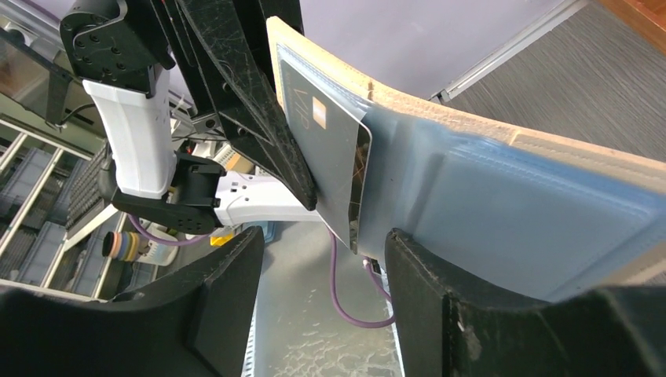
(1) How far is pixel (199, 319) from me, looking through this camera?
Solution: 3.0 inches, roughly.
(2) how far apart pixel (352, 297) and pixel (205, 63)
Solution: That's roughly 19.3 inches.
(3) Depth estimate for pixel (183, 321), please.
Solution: The depth is 2.6 inches.
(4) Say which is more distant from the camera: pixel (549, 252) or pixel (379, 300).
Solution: Pixel (379, 300), by depth.
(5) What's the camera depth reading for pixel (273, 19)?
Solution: Maybe 4.9 inches.
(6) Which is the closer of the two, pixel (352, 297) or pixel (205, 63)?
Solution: Closer: pixel (205, 63)
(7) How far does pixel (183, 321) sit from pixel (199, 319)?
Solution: It's about 0.3 inches.
